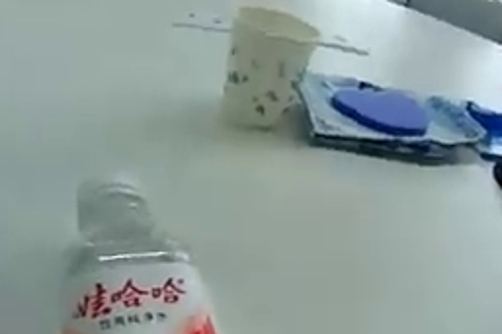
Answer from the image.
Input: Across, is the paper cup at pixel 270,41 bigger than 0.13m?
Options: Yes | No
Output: No
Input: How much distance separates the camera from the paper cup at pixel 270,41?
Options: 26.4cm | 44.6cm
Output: 26.4cm
